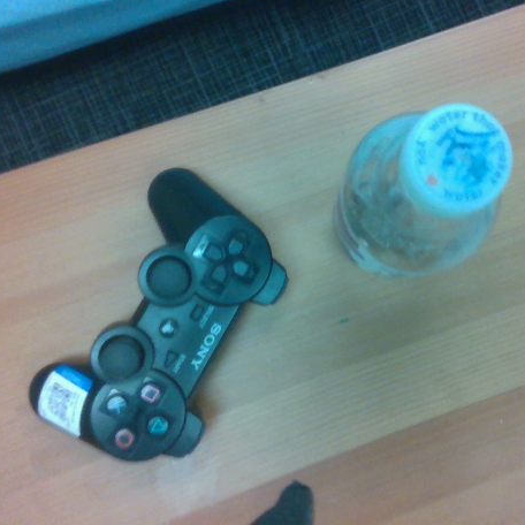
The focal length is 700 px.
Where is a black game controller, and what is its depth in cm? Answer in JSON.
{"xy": [126, 403], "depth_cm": 36.1}
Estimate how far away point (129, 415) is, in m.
0.361
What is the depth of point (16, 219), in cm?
40.6
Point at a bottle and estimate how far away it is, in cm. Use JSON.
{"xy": [417, 205], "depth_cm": 23.2}
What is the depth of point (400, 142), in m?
0.249
